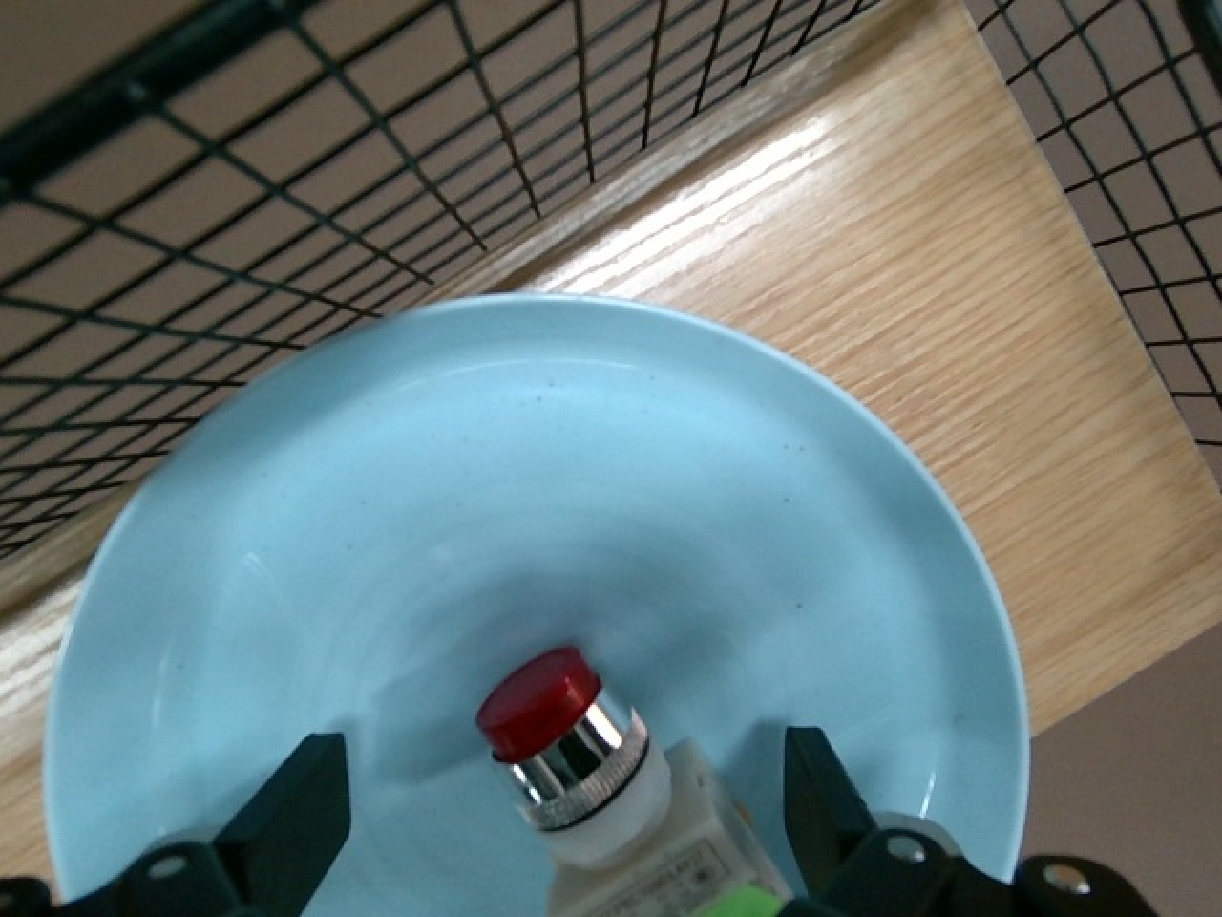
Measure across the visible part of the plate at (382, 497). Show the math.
Real span: about 17.1 cm
Edge pixels: (77, 605), (1001, 605)
Span in pixels = 1001 - 77 = 924 px
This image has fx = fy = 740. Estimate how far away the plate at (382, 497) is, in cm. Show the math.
Depth = focal length * real span / span in pixels = 740 * 17.1 / 924 = 13.7 cm
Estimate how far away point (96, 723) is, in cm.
14.0
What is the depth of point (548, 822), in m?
0.132
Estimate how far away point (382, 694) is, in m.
0.156
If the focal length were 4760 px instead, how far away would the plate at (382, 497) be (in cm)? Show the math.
Depth = focal length * real span / span in pixels = 4760 * 17.1 / 924 = 88.1 cm
